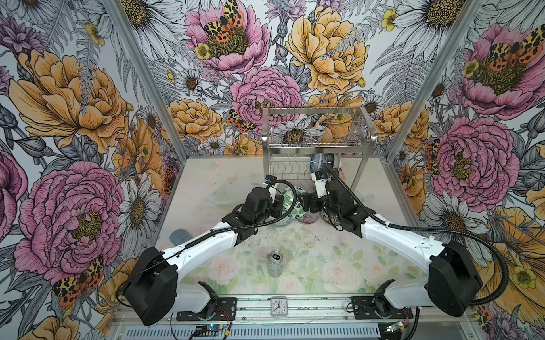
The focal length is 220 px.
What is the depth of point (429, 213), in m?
0.97
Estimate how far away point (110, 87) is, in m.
0.72
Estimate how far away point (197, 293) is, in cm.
58.5
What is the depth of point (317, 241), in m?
0.92
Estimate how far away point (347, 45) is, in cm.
84.0
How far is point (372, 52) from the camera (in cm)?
86.1
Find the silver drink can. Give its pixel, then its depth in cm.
(275, 256), 72.8 cm
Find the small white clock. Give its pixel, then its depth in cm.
(278, 305), 74.3 cm
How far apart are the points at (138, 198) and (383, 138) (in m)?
1.22
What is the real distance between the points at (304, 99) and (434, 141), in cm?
59.8
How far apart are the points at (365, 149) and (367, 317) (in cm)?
58.3
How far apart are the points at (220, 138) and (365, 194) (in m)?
0.80
